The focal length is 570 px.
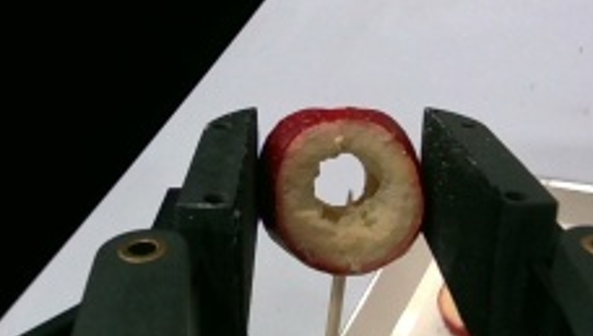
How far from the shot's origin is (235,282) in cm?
7.2

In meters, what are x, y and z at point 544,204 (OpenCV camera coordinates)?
(0.030, 0.004, 0.070)

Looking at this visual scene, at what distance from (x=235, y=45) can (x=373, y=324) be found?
0.390 metres

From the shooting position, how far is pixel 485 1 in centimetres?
34.2

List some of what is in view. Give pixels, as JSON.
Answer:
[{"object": "cored fruit", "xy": [342, 191]}]

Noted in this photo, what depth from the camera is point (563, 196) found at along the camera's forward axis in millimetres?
208

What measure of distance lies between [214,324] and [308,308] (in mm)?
207

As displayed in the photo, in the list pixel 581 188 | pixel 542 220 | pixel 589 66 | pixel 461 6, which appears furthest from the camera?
pixel 461 6

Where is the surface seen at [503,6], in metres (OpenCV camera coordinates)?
(0.123, -0.096, 0.328)

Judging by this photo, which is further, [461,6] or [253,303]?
[461,6]

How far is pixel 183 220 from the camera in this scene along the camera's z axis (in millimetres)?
71

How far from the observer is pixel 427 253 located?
244 mm

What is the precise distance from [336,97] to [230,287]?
31.2 cm

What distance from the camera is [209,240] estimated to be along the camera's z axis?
0.071 metres

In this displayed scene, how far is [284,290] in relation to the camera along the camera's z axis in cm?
29.2

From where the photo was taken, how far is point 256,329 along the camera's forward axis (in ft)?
0.941

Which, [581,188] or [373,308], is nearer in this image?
[581,188]

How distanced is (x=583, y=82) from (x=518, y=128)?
0.035 metres
